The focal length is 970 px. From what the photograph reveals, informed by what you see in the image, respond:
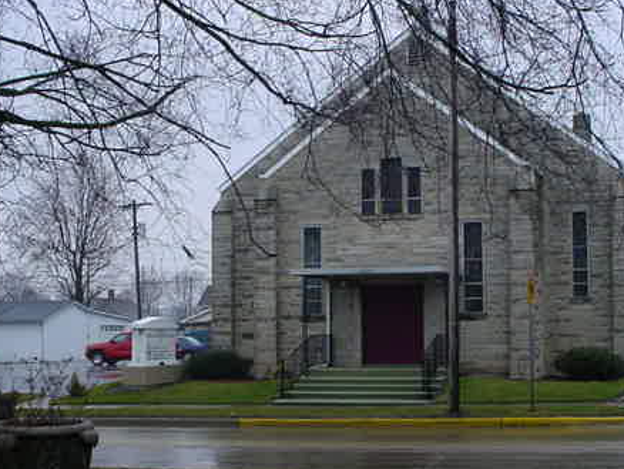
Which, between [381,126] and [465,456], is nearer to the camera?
[381,126]

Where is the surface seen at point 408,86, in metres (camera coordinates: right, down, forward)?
(0.79, -1.21, 7.91)

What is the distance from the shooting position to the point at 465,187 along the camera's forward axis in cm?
2859

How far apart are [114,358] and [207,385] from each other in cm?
2407

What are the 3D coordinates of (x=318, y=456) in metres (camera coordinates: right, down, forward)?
(0.10, 3.53, 15.25)

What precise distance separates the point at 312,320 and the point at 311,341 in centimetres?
85

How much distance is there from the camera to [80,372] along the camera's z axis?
45777mm

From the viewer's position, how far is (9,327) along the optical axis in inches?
2437

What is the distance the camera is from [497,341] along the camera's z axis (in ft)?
91.3

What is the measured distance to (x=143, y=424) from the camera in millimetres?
22415

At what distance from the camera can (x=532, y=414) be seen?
68.9ft

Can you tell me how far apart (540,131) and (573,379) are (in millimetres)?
21873

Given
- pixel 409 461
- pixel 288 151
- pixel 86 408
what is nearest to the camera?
pixel 409 461

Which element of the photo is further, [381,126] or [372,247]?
[372,247]

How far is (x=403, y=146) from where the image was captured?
2741cm

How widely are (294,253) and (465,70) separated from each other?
22.6 metres

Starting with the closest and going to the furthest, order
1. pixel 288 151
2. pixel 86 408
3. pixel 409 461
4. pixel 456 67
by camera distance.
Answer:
pixel 456 67 < pixel 409 461 < pixel 86 408 < pixel 288 151

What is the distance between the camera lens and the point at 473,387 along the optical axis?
25.6 m

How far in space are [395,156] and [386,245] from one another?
19.3 metres

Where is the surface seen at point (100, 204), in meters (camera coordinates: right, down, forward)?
(-2.07, -0.29, 9.62)

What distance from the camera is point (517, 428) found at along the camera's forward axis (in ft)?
64.7

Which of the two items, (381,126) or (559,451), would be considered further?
(559,451)

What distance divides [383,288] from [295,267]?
2.93m
